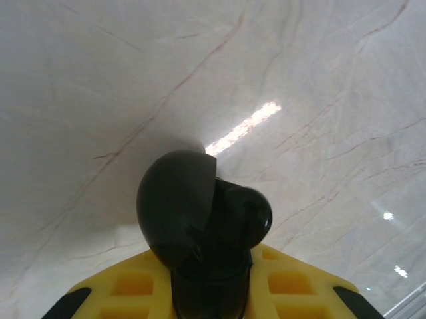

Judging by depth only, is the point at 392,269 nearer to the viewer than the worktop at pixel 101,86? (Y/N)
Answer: N
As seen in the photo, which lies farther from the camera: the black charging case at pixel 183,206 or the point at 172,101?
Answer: the point at 172,101
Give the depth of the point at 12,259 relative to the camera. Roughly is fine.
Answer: 90 mm
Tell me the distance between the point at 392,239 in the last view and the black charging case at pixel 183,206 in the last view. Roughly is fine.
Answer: 181 mm
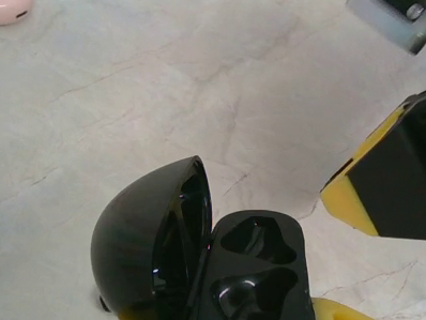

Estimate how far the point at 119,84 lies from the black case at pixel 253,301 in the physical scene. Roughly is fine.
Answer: 238 mm
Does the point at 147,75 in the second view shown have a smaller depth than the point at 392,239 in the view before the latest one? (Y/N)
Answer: N
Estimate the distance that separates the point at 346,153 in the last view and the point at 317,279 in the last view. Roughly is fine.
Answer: 114 mm
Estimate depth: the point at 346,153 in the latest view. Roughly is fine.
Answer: 330 mm
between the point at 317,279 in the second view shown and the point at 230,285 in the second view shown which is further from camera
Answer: the point at 317,279 in the second view shown
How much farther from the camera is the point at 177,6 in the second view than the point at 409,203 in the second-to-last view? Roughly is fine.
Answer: 185 mm
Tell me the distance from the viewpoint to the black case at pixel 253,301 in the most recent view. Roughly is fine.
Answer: 76 mm
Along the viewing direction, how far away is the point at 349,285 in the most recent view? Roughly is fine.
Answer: 267 mm
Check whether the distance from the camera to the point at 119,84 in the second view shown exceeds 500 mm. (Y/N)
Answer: N
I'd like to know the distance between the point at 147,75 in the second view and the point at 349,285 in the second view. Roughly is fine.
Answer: 199 mm
